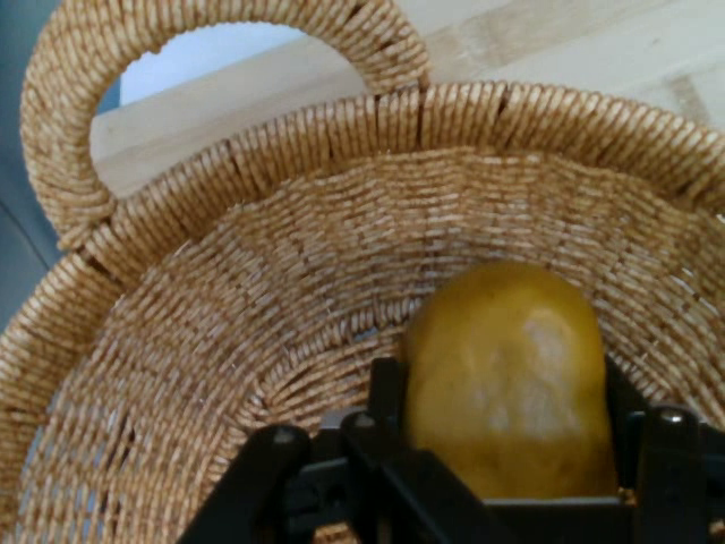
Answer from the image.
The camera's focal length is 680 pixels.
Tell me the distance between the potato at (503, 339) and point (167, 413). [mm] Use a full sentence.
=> The distance from the potato at (503, 339) to point (167, 413) is 125 mm.
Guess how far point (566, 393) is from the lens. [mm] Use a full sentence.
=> Measured from the camera, point (566, 393) is 154 mm away.
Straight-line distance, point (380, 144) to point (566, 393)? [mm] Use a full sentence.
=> The actual distance between point (380, 144) and point (566, 393) is close to 83 mm.
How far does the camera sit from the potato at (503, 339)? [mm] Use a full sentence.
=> The camera is separated from the potato at (503, 339) by 159 mm.
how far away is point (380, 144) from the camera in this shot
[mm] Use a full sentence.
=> Looking through the camera, point (380, 144) is about 191 mm away.
